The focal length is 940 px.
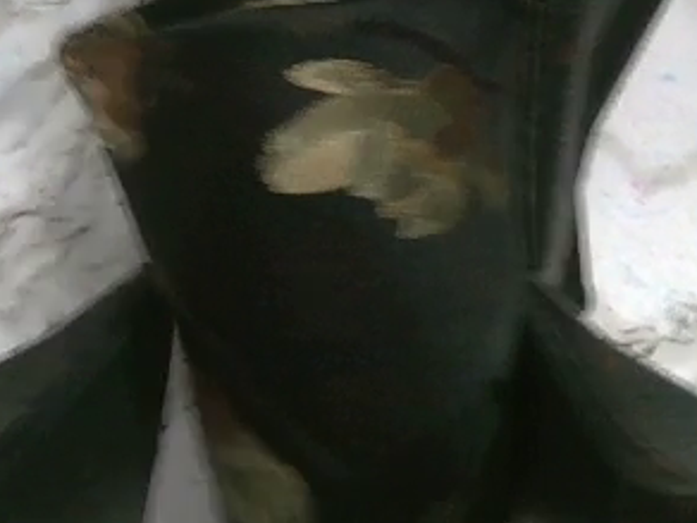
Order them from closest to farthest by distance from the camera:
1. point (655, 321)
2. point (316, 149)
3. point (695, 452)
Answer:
point (695, 452) → point (316, 149) → point (655, 321)

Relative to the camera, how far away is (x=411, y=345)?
0.117 metres

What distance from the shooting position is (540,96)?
0.423 feet

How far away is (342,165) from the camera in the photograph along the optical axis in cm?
11.2

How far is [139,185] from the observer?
121 mm

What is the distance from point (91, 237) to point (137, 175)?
0.070 m

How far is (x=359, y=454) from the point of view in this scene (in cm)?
12.2

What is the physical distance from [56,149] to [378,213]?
0.318 feet

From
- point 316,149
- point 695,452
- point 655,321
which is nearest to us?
point 695,452

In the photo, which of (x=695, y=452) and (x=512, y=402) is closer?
(x=695, y=452)

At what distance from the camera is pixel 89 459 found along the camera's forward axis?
10.8cm

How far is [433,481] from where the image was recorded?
0.122m

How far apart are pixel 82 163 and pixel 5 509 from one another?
0.113 meters

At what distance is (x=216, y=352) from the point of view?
0.410ft

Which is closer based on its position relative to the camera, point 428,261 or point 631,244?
point 428,261

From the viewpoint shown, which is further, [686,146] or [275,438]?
[686,146]

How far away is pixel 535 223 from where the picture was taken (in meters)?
0.135

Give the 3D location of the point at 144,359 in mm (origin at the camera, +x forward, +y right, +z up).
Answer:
(132, -28, -13)

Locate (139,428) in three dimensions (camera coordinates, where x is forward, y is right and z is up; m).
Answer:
(0.129, -0.028, -0.022)

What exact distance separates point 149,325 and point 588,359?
0.061 meters

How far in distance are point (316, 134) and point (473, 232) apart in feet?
0.080

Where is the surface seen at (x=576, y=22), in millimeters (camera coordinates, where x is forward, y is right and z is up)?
(124, 31, 32)
